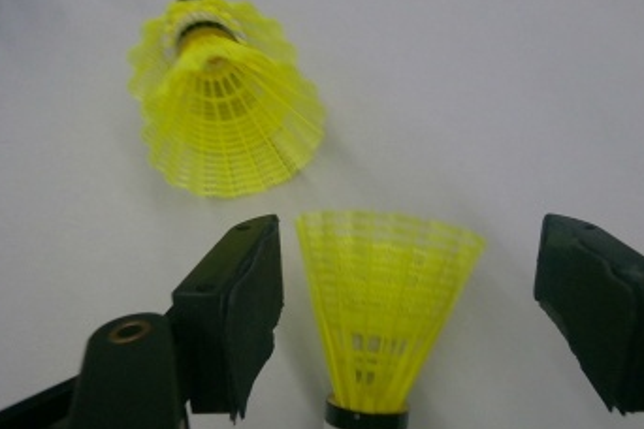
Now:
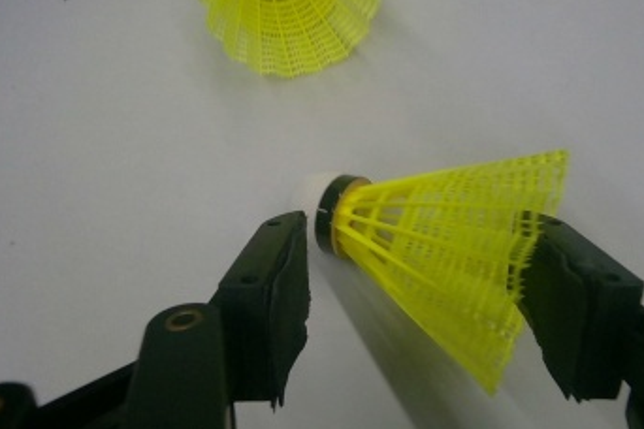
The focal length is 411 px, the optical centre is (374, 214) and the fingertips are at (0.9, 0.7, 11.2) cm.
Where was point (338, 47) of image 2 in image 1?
[281, 169]
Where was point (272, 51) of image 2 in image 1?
[214, 172]
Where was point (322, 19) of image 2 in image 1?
[266, 140]
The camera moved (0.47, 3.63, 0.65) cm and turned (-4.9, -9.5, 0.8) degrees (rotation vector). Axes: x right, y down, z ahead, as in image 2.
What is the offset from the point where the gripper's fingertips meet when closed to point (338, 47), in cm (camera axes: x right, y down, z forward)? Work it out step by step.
Same point in image 1: (281, 169)
Lens distortion: small
With the camera's turn undone = (281, 169) rotated by (4.9, 9.5, -0.8) degrees = (349, 135)
Disparity in y = 135 - 47 = 88 px
Pixels from centre = 135 - 214 = -79 px
Depth = (focal length * move down - pixels from centre * move ahead) / disparity = (411 * 3.63 - (-79) * 0.65) / 88 = (1491.93 - (-51.35)) / 88 = 1543.28 / 88 = 17.5 cm
Right of the camera = (x - centre x) * depth / focal length = (338 - 374) * 17.5 / 411 = -1.5 cm
Down from the camera = (y - centre y) * depth / focal length = (47 - 214) * 17.5 / 411 = -7.1 cm
Offset = (right, down, depth) - fingertips = (-1.5, -7.1, 17.5) - (0.9, 0.7, 11.2) = (-2.4, -7.8, 6.3) cm
Is that point where the fingertips would close? no
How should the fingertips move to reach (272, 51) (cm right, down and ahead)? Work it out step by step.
Same point in image 1: (214, 172)
Lens distortion: small
With the camera's turn undone = (214, 172) rotated by (4.9, 9.5, -0.8) degrees = (286, 141)
Disparity in y = 141 - 51 = 90 px
Pixels from centre = 141 - 214 = -73 px
Depth = (focal length * move down - pixels from centre * move ahead) / disparity = (411 * 3.63 - (-73) * 0.65) / 90 = (1491.93 - (-47.45)) / 90 = 1539.38 / 90 = 17.1 cm
Right of the camera = (x - centre x) * depth / focal length = (272 - 374) * 17.1 / 411 = -4.2 cm
Down from the camera = (y - centre y) * depth / focal length = (51 - 214) * 17.1 / 411 = -6.8 cm
Offset = (right, down, depth) - fingertips = (-4.2, -6.8, 17.1) - (0.9, 0.7, 11.2) = (-5.1, -7.5, 5.9) cm
Is that point where the fingertips would close? no
